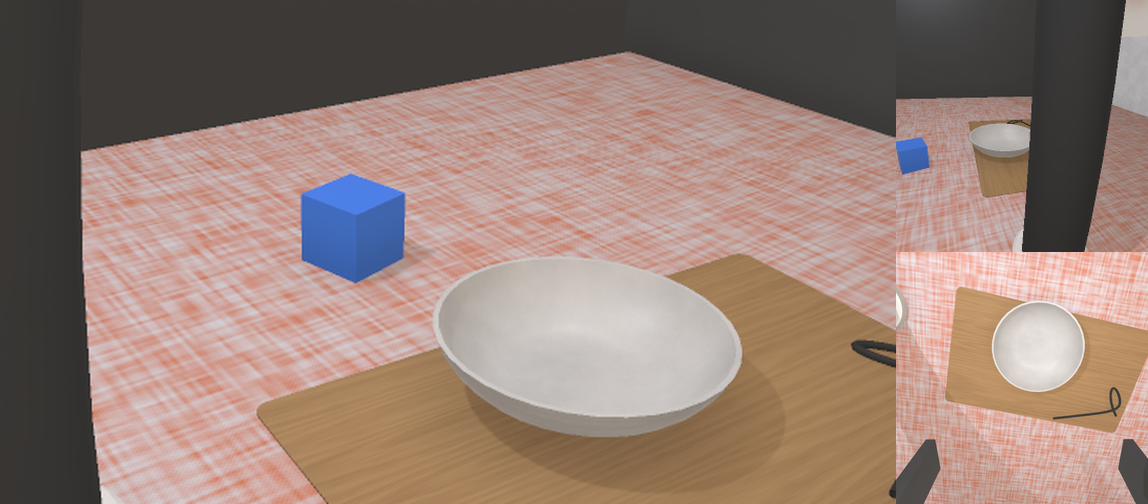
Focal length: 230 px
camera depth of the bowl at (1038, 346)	42.4 centimetres
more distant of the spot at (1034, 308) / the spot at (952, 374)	The spot at (952, 374)
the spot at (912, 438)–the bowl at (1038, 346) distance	34.2 centimetres
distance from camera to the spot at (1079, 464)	52.6 centimetres
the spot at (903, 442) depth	50.9 centimetres
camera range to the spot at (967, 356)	43.7 centimetres
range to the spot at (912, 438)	50.5 centimetres
